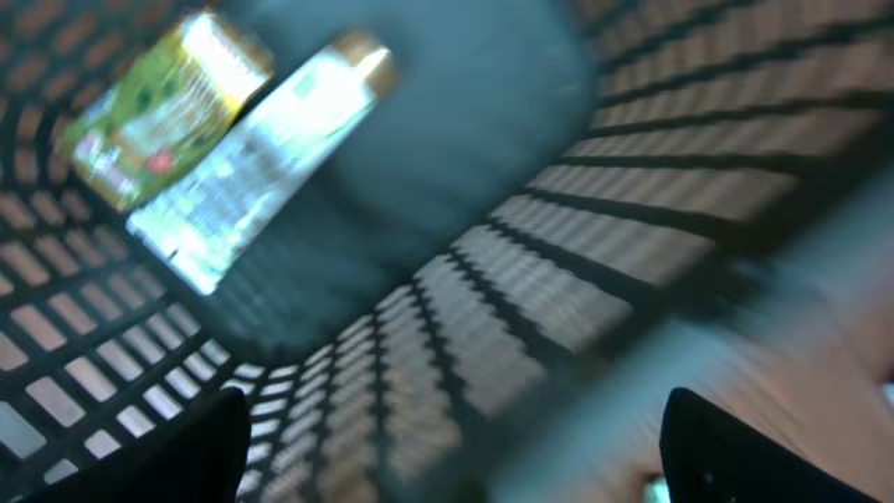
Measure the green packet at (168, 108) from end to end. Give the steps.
Actual size ~ 13.7 cm
Edge pixels: (91, 186), (242, 35)
Size in pixels = sqrt((242 - 91)**2 + (186 - 35)**2) = 214 px
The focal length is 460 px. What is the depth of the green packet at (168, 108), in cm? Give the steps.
Depth = focal length * actual size / size in pixels = 460 * 13.7 / 214 = 29.4 cm
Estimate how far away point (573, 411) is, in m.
0.14
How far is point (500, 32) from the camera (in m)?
0.35
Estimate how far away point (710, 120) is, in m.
0.23
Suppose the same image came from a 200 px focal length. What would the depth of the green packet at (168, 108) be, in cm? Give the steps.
Depth = focal length * actual size / size in pixels = 200 * 13.7 / 214 = 12.8 cm
